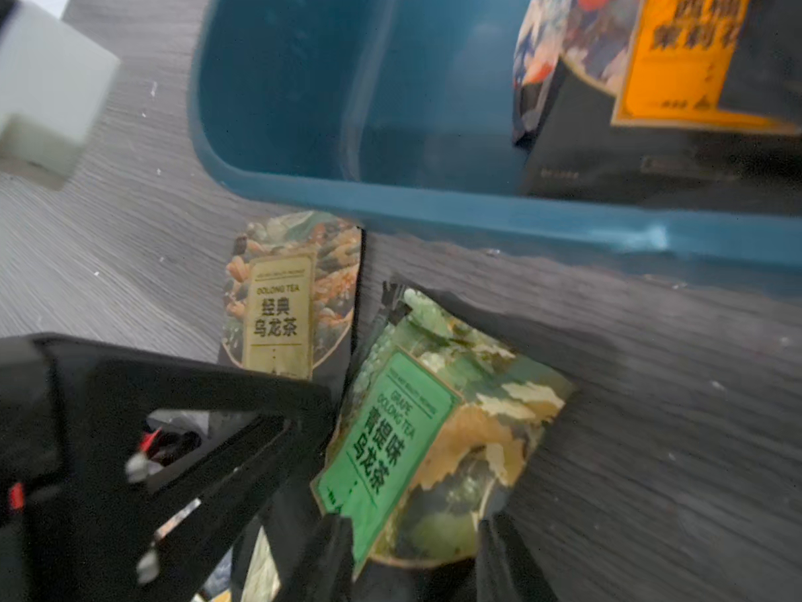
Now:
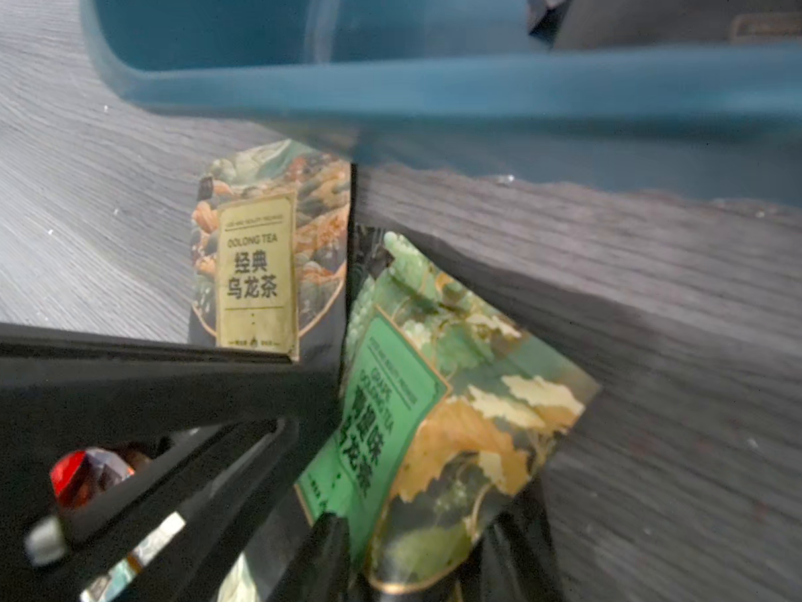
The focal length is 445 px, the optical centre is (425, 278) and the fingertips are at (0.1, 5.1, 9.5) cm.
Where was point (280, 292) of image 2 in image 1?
[299, 331]
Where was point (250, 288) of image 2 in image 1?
[273, 328]
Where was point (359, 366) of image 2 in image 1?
[377, 391]
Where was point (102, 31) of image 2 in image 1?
[207, 138]
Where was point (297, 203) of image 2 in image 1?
[316, 261]
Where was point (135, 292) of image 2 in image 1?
[175, 329]
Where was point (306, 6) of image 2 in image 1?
[342, 109]
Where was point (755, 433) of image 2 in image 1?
[673, 449]
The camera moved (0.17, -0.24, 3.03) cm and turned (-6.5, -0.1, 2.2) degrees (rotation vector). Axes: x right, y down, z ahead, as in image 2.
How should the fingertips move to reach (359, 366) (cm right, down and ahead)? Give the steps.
In image 1: (377, 391)
Lens distortion: small, but non-square pixels can throw off triangulation
Depth by eye ≈ 10.5 cm
Right of the camera ≈ -1.6 cm
Down from the camera ≈ 1.9 cm
Offset = (right, down, depth) - fingertips = (-1.6, 1.9, 10.5) - (0.1, 5.1, 9.5) = (-1.7, -3.2, 1.0) cm
Between the fingers? no
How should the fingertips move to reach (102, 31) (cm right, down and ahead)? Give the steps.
In image 1: (207, 138)
Lens distortion: small
Without the rotation = (207, 138) rotated by (6.5, 0.1, -2.2) degrees = (192, 89)
Parallax in x = 192 - 102 = 90 px
Pixels from centre = 192 - 425 = -233 px
Depth = (focal length × move right - pixels from centre × move ahead) / parallax = (445 × 0.17 - (-233) × 3.03) / 90 = (75.65 - (-705.99)) / 90 = 781.64 / 90 = 8.7 cm
Right of the camera ≈ -6.3 cm
Down from the camera ≈ -4.5 cm
Offset = (right, down, depth) - fingertips = (-6.3, -4.5, 8.7) - (0.1, 5.1, 9.5) = (-6.4, -9.6, -0.8) cm
Between the fingers? no
